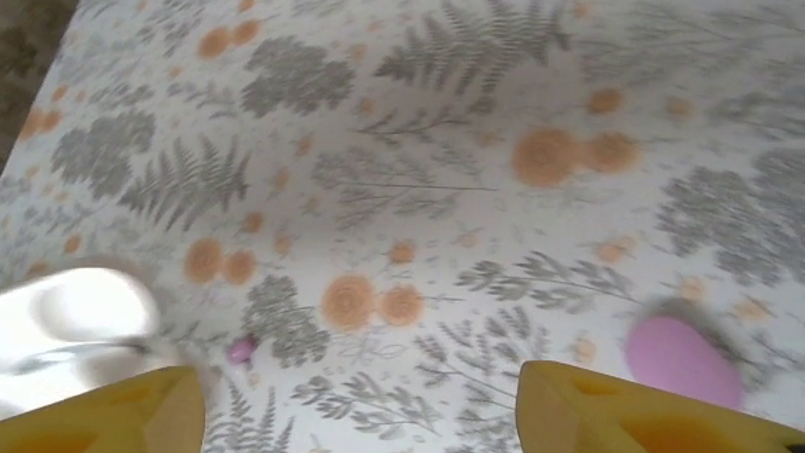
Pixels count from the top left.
is the claw on the left of the pink-purple oval pebble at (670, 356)?
a: Yes b: No
a
To get the tiny pinkish earbud to the horizontal middle of the wrist-camera image, which way does it need to be moved sideways?
a: right b: left
a
would the pink-purple oval pebble travel farther from the camera or closer to it on its way to the tiny pinkish earbud?
a: closer b: farther
b
